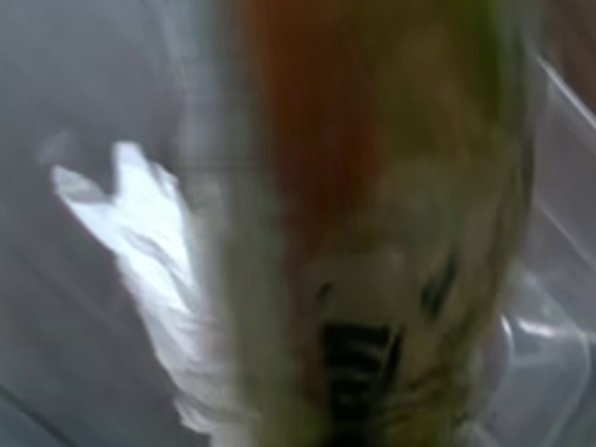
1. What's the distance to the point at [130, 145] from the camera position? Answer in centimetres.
23.0 cm.
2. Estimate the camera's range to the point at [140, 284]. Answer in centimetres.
22.9 cm.
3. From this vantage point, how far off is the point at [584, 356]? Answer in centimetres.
26.6 cm.
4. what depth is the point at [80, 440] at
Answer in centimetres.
22.2 cm.
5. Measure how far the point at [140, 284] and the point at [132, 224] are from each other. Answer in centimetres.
1.7 cm.
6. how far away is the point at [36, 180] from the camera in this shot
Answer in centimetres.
22.3 cm.
